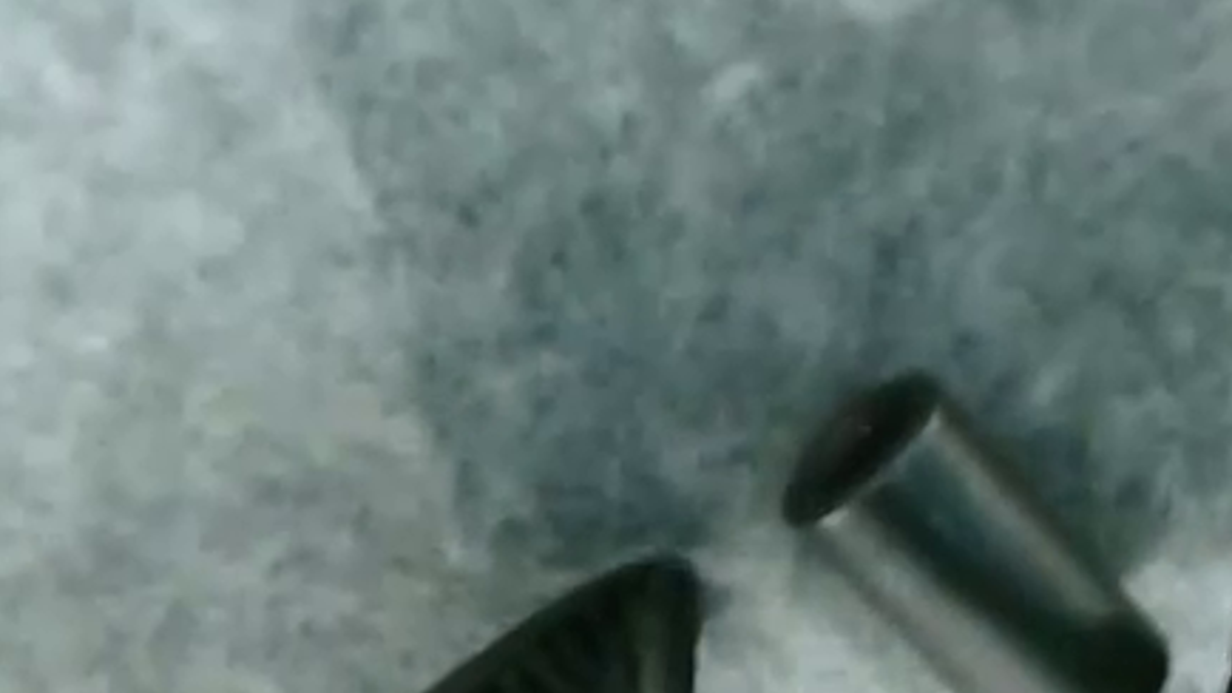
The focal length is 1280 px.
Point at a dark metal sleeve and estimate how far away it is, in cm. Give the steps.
Location: (977, 612)
Endpoints: (911, 643), (1043, 510)
Span in pixels = sqrt((1043 - 911)^2 + (643 - 510)^2) = 187 px
Physical span ≈ 1.7 cm
Depth = focal length * physical span / span in pixels = 1280 * 1.7 / 187 = 11.6 cm
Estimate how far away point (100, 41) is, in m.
0.098
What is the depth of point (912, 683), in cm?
12.7
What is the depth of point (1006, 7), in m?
0.114
